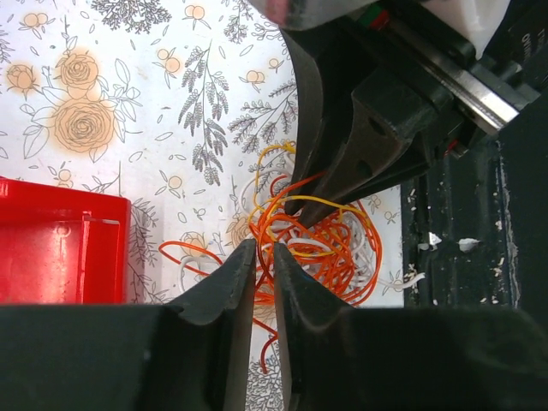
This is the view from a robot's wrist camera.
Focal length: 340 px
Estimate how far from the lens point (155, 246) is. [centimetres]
23.2 centimetres
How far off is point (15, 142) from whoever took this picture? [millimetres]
231 millimetres
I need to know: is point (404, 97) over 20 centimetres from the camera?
No
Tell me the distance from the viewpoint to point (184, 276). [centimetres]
23.1 centimetres
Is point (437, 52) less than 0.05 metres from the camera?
No
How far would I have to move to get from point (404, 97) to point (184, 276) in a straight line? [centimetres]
18.5 centimetres
